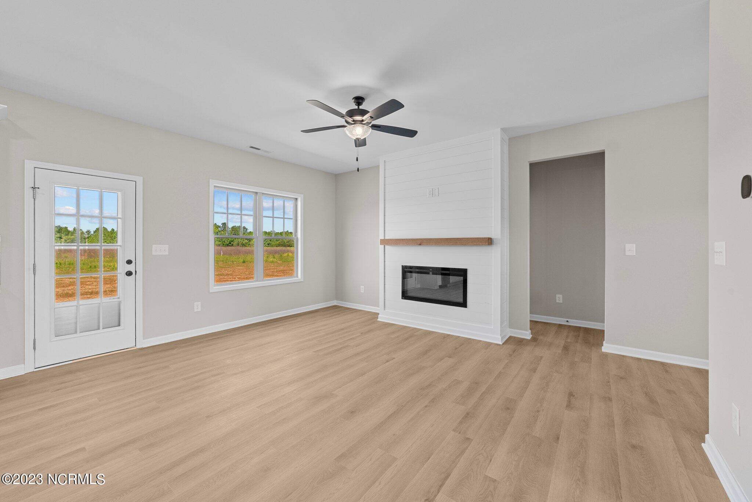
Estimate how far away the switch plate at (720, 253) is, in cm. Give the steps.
Endpoints: (719, 241), (719, 265)
True size ≈ 13.2 cm
Size in the image = 265 - 241 = 24 px
Focal length ≈ 290 px
Depth = focal length · true size / size in the image = 290 · 13.2 / 24 = 159.5 cm
